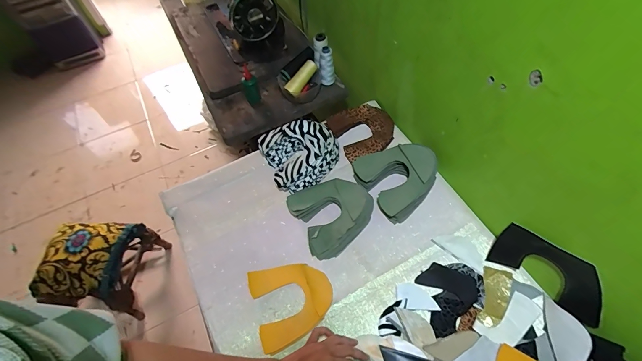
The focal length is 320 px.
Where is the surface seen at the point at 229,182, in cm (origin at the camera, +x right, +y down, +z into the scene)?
(-22.3, 0.5, 78.3)

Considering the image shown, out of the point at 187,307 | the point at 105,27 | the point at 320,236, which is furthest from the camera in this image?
the point at 105,27

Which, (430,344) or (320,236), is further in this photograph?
(320,236)

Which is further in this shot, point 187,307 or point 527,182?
point 187,307

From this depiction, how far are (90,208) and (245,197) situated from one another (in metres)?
1.23

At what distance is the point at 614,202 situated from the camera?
42.5cm

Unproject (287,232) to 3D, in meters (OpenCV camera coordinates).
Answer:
(-0.074, 0.116, 0.714)

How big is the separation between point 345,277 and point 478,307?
25.5 cm

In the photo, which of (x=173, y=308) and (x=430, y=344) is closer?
(x=430, y=344)

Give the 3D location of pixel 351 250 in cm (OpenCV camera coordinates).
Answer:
(6.6, 15.1, 69.5)

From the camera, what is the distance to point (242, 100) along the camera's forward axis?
0.94 meters

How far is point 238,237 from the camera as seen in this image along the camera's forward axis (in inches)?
28.23

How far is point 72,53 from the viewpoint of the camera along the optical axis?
77.04 inches

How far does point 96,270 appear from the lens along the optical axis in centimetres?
106.7

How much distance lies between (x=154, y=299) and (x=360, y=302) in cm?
111.6

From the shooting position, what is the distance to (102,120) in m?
2.34

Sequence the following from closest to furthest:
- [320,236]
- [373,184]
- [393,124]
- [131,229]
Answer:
[320,236]
[373,184]
[393,124]
[131,229]

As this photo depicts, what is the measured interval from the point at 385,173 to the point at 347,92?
0.34 meters

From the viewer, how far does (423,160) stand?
2.368 ft

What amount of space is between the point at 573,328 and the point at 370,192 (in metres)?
0.44

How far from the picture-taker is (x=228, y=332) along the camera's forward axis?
24.24 inches

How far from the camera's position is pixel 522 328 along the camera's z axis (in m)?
0.58

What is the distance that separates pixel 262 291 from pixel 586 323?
0.58 m
